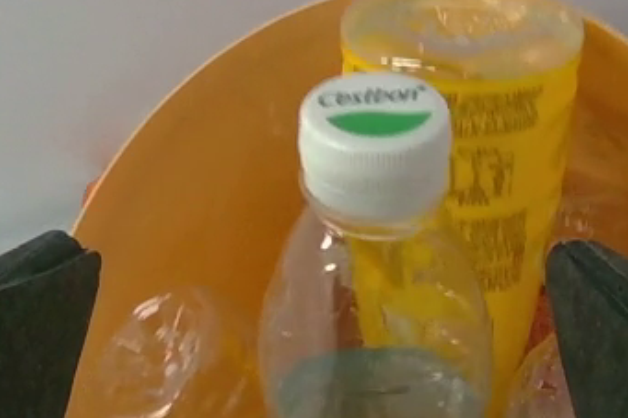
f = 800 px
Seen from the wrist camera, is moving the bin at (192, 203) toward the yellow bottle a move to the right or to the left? right
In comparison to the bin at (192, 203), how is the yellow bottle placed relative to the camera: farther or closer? closer
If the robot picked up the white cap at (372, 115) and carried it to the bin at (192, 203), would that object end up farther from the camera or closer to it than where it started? farther
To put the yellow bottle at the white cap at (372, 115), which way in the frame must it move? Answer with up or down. down
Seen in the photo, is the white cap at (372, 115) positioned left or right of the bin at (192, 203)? right
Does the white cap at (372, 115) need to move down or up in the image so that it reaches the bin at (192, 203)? down
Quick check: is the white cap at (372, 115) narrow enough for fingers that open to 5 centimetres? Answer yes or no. yes
